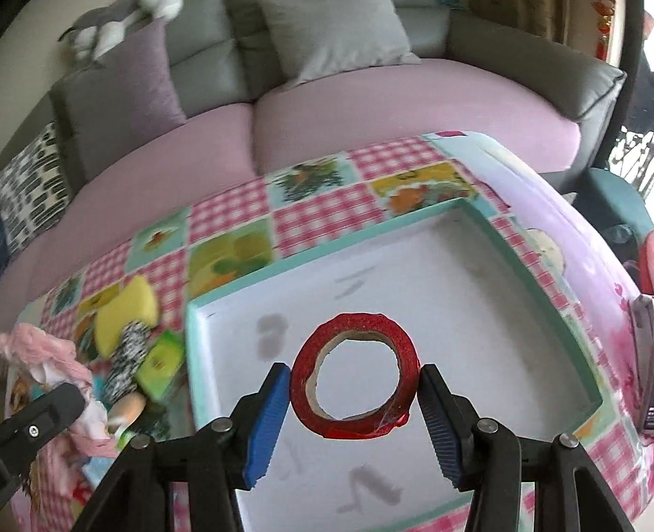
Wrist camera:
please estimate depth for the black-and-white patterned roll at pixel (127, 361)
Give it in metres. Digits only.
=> 0.23
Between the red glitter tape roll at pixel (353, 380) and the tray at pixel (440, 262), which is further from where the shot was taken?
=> tray
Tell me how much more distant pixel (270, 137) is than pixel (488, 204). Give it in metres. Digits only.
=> 0.25
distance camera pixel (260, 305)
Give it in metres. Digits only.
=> 0.27
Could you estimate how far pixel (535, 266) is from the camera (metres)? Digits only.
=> 0.23
